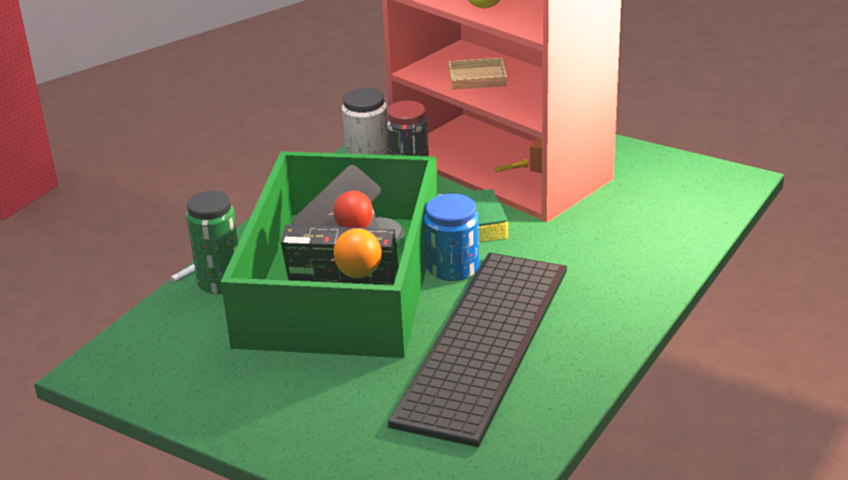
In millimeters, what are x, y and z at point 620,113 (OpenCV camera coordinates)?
(641, -413, 4487)

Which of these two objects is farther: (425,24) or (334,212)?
(425,24)

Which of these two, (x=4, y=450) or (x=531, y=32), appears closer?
(x=531, y=32)

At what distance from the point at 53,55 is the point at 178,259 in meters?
1.346

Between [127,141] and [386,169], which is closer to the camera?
[386,169]

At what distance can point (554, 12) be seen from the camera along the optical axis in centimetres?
209.1

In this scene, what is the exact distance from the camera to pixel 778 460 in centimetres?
307.8

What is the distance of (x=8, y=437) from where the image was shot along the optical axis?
3.251 meters

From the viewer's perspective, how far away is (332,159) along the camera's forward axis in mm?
2260

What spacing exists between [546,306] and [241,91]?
285.5cm

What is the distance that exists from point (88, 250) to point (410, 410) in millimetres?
2266

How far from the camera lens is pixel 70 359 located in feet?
6.636

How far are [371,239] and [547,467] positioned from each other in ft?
1.466

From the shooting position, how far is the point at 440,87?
235.1 cm

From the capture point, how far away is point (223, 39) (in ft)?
16.733

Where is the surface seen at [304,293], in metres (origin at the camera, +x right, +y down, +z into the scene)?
(-0.170, 0.076, 1.954)

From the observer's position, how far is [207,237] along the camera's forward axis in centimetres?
208.4

